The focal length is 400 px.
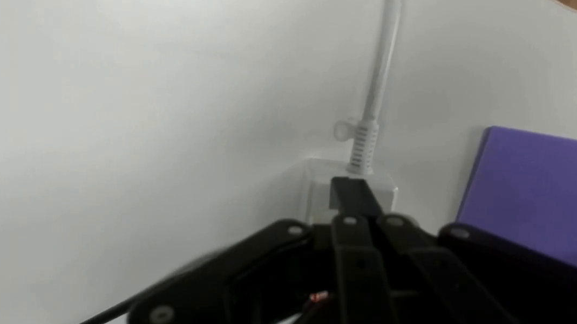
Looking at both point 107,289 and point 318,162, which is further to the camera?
point 107,289

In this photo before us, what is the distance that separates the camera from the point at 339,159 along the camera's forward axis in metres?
0.245

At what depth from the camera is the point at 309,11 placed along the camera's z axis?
221mm

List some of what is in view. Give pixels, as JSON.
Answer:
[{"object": "strip", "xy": [319, 197]}]

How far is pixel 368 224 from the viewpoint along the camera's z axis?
129 millimetres

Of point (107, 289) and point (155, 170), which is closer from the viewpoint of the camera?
point (155, 170)

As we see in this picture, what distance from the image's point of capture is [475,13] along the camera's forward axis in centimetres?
22.6

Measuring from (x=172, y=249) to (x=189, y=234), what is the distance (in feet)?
0.054

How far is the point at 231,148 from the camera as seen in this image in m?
0.242

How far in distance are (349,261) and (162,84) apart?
173 millimetres

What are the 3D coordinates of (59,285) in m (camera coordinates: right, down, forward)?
(-0.157, 0.084, 0.267)

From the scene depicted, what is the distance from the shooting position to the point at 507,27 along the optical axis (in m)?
0.229

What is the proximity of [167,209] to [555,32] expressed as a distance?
254 mm

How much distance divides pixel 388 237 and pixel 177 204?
16.6cm

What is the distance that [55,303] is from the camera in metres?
0.271

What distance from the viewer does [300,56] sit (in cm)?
22.7

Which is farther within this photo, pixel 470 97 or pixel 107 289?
pixel 107 289

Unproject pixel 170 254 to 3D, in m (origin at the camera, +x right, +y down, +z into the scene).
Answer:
(-0.079, 0.062, 0.262)
